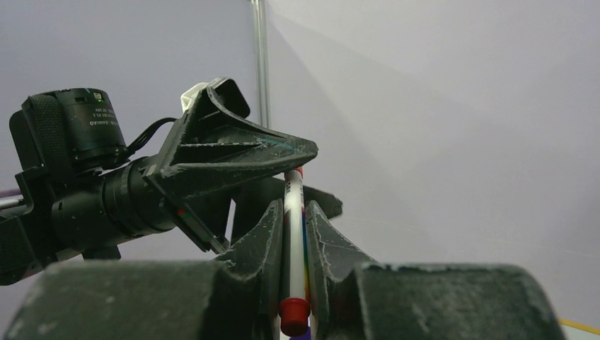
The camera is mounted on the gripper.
Operator: Work out how far the marker at (x=293, y=234) is from the camera's viewpoint. In centimetres, please. Round it.
Robot: 12
Operator: Work out how far the spot at (x=222, y=35) is from the camera's viewpoint. In centimetres, please. Round it.
Robot: 93
Operator: Work out how far the spot at (x=226, y=241) is from the camera's viewpoint. In centimetres, please. Round it.
Robot: 21
Operator: Work out how far the spot at (x=273, y=124) is from the camera's viewpoint. In centimetres, please. Round it.
Robot: 105
Operator: Work out how far the spot at (x=54, y=259) is from the camera's viewpoint. In centimetres, please. Round it.
Robot: 23
Operator: Work out how far the spot at (x=59, y=229) is from the camera's viewpoint. In centimetres, please. Round it.
Robot: 23
Operator: How far is the spot at (x=54, y=259) to the marker at (x=293, y=234), in centimetres? Round it.
Robot: 22
Operator: Which is nearer to the camera, would you say: the spot at (x=465, y=103) or the spot at (x=347, y=66)?
Robot: spot at (x=465, y=103)
